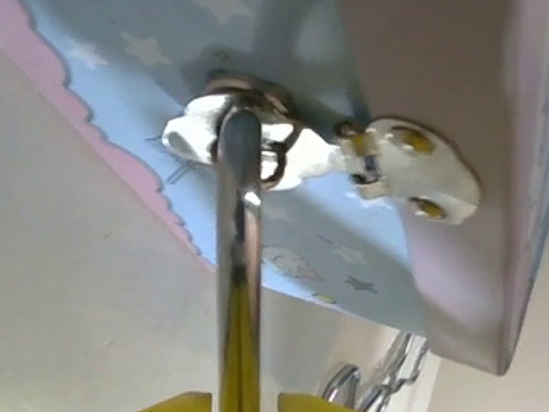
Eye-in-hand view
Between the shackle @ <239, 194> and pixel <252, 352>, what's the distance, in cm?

I'd say 2cm.

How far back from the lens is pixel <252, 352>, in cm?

It's about 8cm away.

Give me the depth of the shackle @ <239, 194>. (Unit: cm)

That's 8cm.

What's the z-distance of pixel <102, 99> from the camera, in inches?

Roughly 4in from the viewpoint.

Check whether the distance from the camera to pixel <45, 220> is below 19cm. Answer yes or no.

Yes.

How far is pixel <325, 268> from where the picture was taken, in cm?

13cm.

